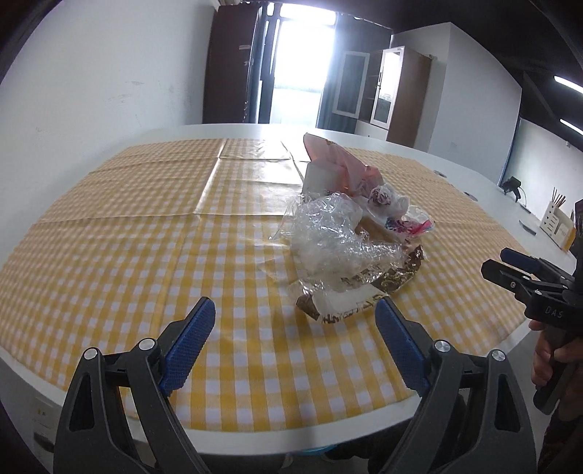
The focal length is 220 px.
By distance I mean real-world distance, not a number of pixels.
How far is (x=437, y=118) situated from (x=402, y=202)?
2.43m

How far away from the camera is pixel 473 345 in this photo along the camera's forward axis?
0.544 feet

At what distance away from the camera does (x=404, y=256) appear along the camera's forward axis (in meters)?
0.25

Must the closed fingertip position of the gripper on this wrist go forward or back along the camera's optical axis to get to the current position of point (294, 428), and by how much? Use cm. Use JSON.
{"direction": "back", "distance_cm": 2.0}

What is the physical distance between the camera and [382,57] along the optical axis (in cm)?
201.4

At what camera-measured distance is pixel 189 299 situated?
0.19 meters

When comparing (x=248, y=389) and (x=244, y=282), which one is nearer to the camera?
(x=248, y=389)

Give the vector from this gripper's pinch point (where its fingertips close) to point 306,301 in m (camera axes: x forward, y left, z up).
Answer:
(0.045, -0.010, -0.014)

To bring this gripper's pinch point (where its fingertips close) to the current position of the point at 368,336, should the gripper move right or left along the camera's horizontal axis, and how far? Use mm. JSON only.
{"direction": "right", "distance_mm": 66}

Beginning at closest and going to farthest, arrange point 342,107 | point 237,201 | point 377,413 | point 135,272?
point 377,413 < point 135,272 < point 237,201 < point 342,107

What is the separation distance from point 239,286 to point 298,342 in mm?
79

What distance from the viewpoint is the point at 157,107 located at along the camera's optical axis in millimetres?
977

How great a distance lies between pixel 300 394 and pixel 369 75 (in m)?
3.44

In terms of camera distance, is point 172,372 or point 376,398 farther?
point 376,398

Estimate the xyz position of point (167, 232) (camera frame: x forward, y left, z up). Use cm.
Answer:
(25.8, 16.5, 1.1)

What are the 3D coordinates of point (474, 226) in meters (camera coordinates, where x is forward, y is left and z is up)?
(0.409, -0.433, 0.034)

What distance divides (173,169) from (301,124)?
340.7cm

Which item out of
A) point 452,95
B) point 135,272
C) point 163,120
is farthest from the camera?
point 452,95

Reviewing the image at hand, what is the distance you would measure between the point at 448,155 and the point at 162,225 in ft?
9.50

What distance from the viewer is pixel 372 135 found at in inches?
98.63

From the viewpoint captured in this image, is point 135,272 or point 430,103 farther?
point 430,103

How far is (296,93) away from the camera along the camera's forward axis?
3002 mm

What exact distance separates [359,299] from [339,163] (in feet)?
0.73

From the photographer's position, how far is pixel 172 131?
2.655 feet

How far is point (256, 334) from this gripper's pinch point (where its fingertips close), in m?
0.07

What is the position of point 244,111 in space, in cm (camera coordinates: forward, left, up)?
(211.1, 54.8, 141.2)

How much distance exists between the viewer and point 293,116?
3238 mm
